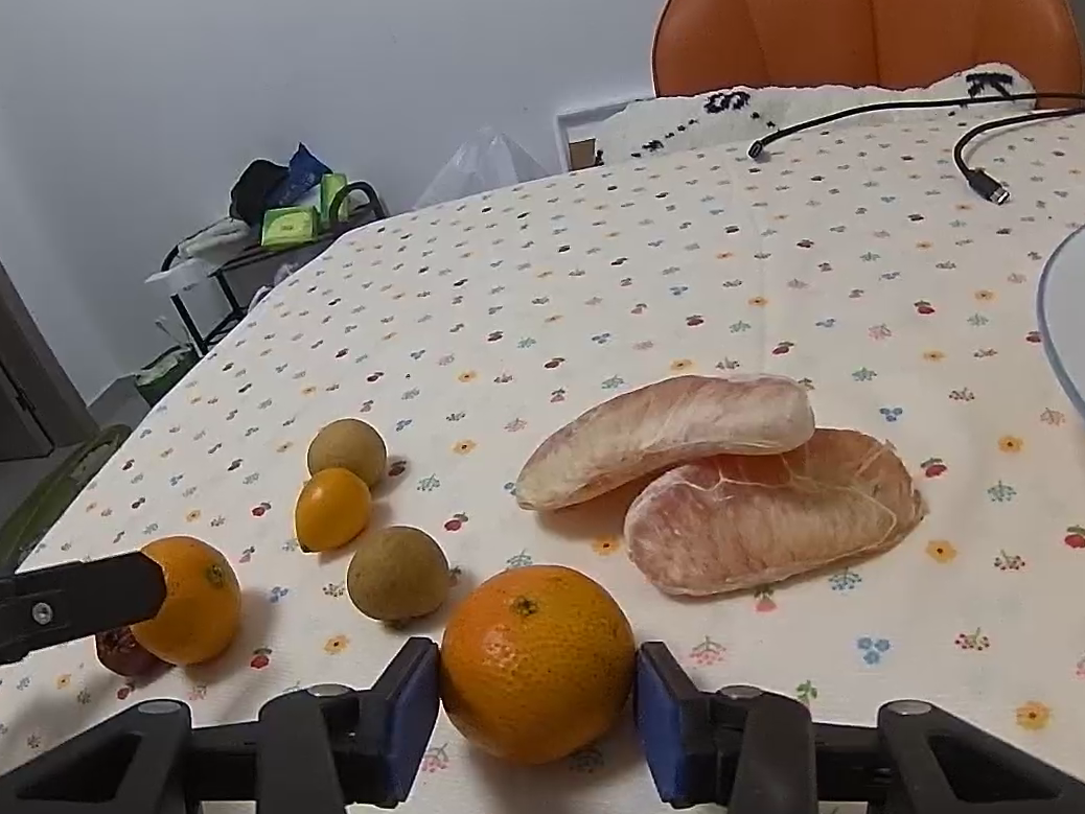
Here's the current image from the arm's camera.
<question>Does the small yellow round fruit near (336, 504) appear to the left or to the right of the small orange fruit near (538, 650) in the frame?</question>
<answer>left</answer>
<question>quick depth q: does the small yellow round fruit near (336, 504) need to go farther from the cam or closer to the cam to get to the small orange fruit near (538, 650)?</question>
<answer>closer</answer>
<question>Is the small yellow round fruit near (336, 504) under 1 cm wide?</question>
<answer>No</answer>
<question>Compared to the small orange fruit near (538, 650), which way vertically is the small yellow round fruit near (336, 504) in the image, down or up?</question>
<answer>up</answer>
